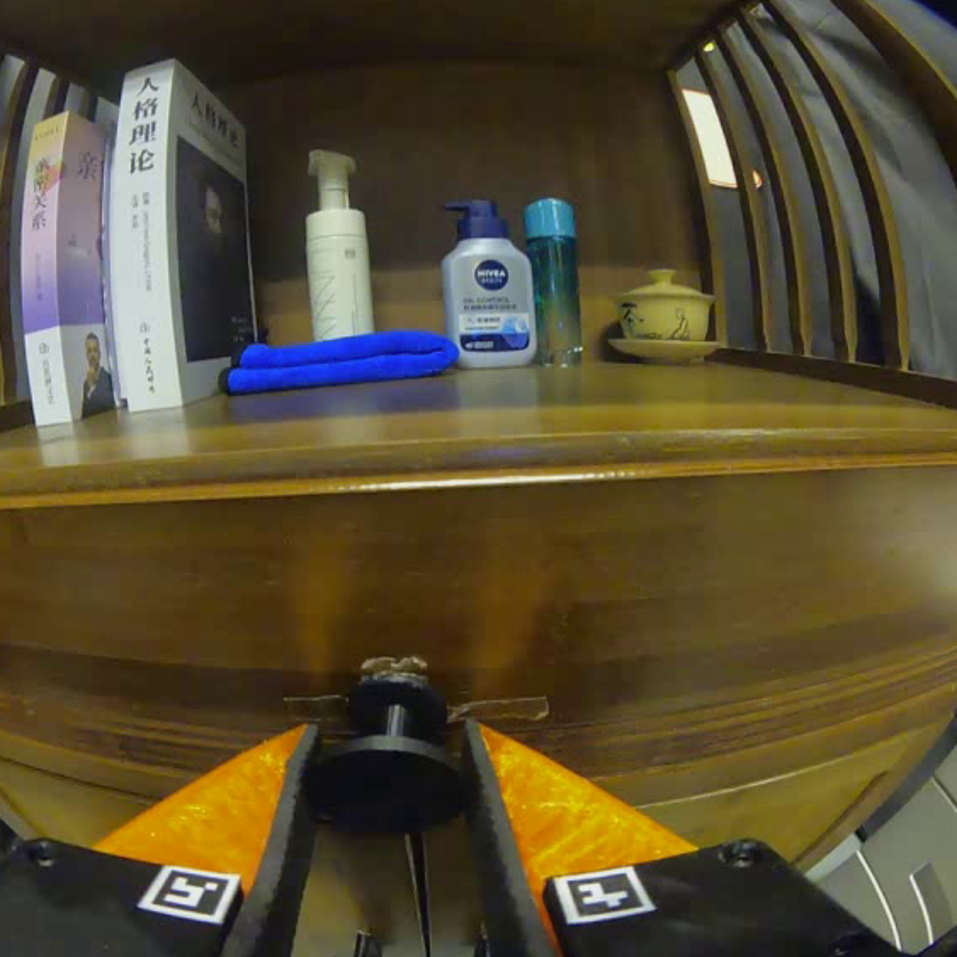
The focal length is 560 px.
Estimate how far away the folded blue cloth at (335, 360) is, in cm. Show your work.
Actual size ≈ 13.1 cm
Opposite edges: (230, 370), (455, 349)
Size in the image = √((455 - 230)² + (370 - 349)²) = 226 px
Depth = focal length × actual size / size in the image = 560 × 13.1 / 226 = 32.5 cm
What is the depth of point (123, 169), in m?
0.223
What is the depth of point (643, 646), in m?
0.136
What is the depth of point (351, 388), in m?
0.283
